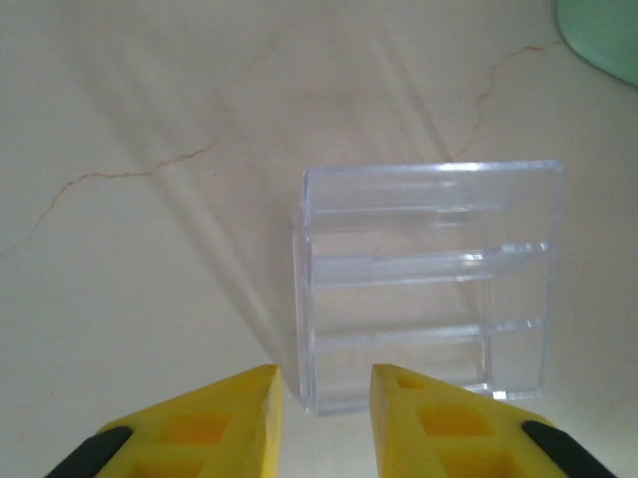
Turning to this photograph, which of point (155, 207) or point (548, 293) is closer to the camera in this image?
point (155, 207)

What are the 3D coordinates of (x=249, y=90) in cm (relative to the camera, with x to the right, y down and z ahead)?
(-3.6, -7.6, 20.1)

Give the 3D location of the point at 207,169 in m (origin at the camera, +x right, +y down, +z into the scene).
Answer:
(-0.057, -0.035, 0.199)

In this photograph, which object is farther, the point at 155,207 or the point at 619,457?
the point at 619,457

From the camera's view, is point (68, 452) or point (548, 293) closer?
point (68, 452)

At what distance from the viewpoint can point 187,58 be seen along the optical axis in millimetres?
198

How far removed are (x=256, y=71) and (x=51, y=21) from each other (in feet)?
0.334

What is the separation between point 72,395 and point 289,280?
12.2cm

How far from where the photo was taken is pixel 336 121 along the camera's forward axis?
0.677 feet

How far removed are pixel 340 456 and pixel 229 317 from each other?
0.313ft

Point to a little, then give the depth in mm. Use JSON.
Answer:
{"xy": [324, 389], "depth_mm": 206}

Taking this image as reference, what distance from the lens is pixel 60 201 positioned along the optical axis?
0.191 m

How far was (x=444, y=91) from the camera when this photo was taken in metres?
0.213

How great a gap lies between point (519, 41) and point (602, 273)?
14.1 cm

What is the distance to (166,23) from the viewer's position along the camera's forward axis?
19.7cm

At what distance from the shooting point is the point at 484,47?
0.706 feet

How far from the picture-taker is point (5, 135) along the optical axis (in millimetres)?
189

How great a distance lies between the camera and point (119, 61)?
0.194 m
